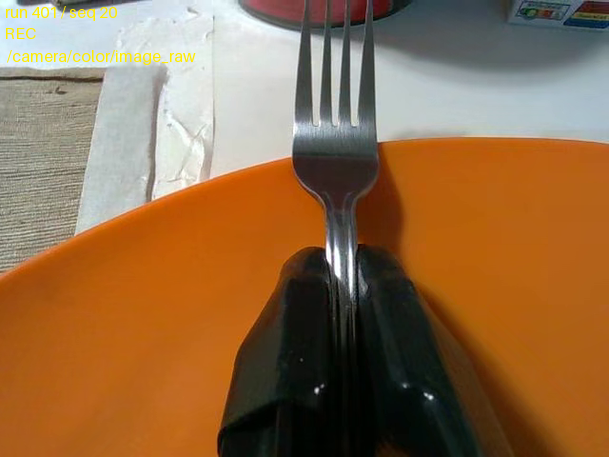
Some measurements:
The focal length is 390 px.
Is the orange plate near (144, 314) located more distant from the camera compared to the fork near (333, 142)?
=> No.
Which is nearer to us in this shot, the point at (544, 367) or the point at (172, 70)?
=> point at (544, 367)
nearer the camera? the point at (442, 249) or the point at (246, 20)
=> point at (442, 249)
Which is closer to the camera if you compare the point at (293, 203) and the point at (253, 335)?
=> point at (253, 335)
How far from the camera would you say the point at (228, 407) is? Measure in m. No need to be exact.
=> 0.06
